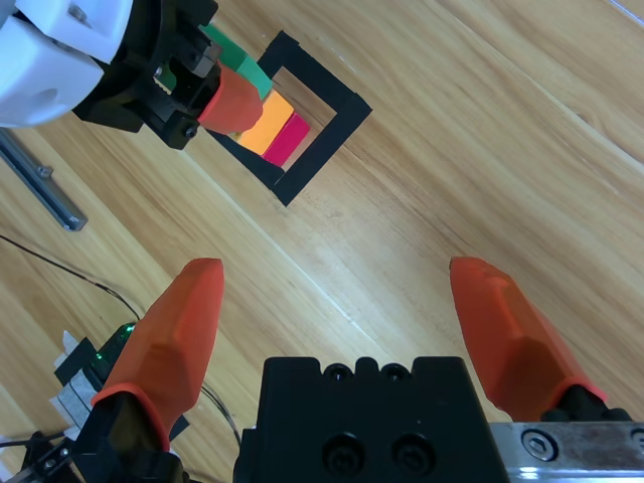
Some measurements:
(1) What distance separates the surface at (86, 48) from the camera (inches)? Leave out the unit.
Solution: 4.1
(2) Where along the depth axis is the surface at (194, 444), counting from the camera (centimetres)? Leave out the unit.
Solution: 35.3
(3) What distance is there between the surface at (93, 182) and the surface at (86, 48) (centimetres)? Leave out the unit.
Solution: 30.6
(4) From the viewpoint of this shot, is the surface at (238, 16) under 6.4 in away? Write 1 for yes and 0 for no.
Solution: 0
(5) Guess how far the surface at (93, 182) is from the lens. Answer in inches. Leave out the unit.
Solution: 14.5
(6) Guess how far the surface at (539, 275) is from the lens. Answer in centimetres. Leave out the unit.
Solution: 28.0
